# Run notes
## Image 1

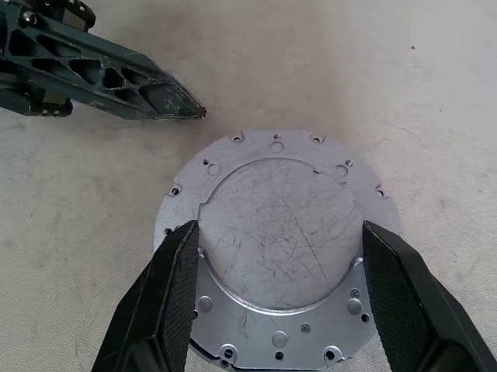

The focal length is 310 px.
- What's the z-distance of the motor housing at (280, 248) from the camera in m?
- around 0.099 m
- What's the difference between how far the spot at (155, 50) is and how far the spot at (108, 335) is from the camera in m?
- around 0.114 m
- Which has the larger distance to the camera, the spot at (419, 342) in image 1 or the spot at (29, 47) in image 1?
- the spot at (29, 47) in image 1
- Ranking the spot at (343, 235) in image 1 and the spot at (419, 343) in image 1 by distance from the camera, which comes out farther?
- the spot at (343, 235) in image 1
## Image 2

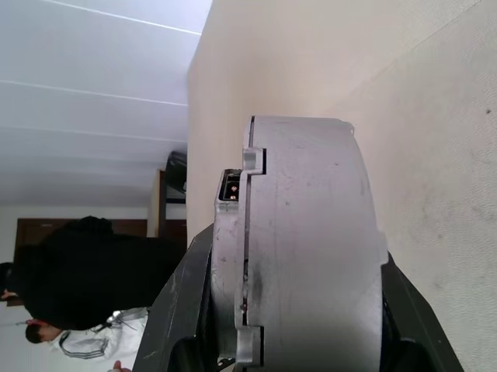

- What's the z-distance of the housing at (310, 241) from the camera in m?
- around 0.063 m
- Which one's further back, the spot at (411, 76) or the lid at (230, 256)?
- the spot at (411, 76)
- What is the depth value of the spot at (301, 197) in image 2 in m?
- around 0.067 m
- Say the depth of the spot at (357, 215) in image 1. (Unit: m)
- around 0.103 m
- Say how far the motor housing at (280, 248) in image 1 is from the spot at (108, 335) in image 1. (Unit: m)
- around 0.055 m
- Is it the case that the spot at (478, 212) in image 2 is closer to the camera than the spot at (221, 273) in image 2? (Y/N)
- N
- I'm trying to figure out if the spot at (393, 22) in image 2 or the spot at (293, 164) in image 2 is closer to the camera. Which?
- the spot at (293, 164) in image 2
